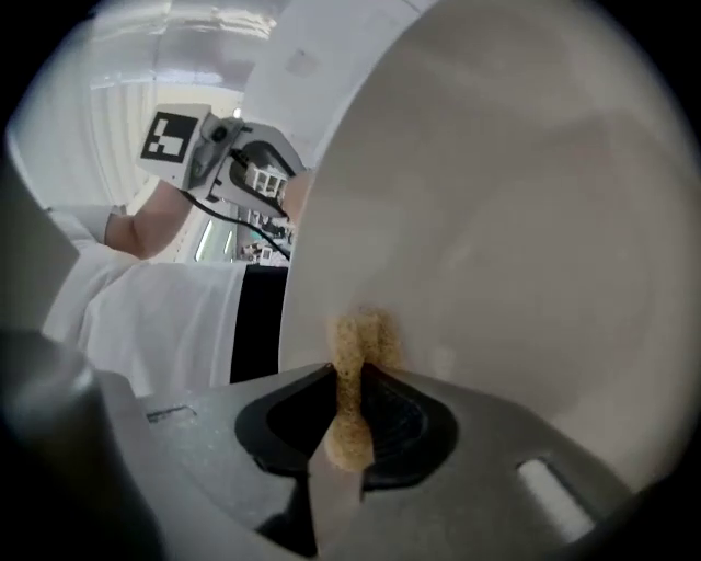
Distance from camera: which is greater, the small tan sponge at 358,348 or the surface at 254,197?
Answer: surface at 254,197
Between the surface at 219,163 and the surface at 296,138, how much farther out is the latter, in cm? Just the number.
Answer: 22.7
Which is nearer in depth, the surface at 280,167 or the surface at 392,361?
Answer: surface at 392,361
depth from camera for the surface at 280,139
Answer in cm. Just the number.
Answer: 14.7
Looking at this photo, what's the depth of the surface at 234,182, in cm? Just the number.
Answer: 15.2
